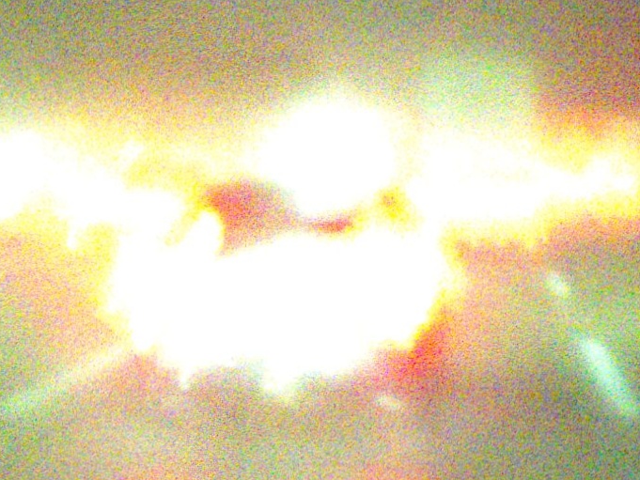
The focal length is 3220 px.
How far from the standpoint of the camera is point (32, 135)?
145ft

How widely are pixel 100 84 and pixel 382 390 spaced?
92.6 feet

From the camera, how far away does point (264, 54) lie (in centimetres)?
4405

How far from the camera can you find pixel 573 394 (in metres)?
44.0

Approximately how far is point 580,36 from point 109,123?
6.55 metres

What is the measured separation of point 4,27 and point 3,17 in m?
0.14

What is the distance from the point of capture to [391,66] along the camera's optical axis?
4406 cm

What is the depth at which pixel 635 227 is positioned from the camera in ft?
144

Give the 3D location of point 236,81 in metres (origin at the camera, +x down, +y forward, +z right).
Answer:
(-2.16, 44.16, -1.14)

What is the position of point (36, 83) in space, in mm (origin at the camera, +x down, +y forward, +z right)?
(-2127, 44057, -3860)

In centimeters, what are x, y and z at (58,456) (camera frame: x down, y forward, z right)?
(109, 1632, -131)

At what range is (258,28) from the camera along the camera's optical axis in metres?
44.1

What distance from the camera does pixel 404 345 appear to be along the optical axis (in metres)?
16.2

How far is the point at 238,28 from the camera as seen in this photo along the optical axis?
144ft

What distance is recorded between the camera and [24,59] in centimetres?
4411
